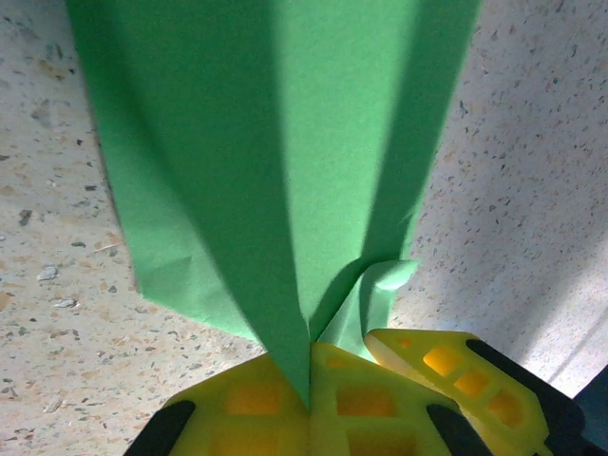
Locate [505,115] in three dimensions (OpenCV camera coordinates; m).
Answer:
(0.074, -0.041, 0.135)

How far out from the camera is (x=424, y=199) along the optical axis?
0.460 ft

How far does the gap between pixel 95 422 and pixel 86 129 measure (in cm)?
10.4

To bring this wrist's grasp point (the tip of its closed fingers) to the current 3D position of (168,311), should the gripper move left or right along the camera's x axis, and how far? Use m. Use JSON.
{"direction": "left", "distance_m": 0.043}

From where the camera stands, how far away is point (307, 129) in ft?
0.328

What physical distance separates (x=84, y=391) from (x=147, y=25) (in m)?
0.110

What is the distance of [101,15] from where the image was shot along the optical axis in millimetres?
68

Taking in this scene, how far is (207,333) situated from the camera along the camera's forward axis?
0.128m

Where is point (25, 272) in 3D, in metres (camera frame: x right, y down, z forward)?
(-0.068, 0.011, 0.089)

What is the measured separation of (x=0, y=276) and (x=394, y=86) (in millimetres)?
112

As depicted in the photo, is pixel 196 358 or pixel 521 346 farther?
pixel 521 346

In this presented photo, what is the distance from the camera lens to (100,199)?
8.7 cm

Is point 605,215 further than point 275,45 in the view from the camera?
Yes

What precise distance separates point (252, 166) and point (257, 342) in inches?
2.92

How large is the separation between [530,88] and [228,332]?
140 millimetres

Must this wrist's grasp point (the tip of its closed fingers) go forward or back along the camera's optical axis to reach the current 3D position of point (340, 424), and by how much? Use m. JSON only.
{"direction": "back", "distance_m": 0.035}

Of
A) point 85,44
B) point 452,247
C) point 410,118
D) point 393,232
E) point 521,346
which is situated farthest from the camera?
point 521,346

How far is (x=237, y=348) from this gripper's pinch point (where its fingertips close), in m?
0.054

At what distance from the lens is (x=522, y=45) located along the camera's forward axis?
0.395 feet

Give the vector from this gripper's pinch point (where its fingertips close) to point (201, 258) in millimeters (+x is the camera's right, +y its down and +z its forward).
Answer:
(-31, -25, 14)

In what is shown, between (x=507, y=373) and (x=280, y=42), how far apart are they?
0.122 meters

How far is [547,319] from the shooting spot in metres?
0.282

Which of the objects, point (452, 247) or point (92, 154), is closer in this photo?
point (92, 154)

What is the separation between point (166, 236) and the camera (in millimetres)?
98

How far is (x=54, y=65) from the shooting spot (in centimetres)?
7.0

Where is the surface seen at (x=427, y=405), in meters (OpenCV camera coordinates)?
(0.021, 0.030, 0.062)

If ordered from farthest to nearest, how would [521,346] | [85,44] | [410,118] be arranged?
[521,346]
[410,118]
[85,44]
